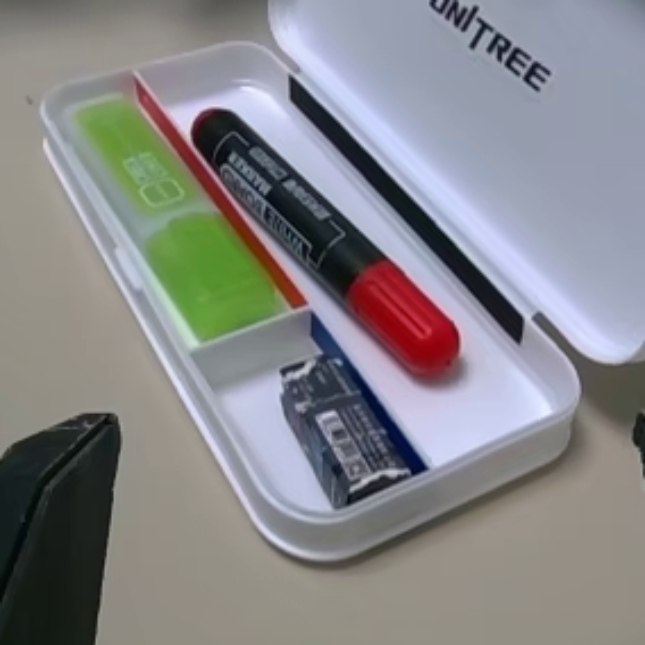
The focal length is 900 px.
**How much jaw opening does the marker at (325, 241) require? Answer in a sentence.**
Edge to edge, the marker at (325, 241) spans 1.7 cm.

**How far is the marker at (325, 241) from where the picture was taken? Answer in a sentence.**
The distance between the camera and the marker at (325, 241) comes out to 24.8 cm.

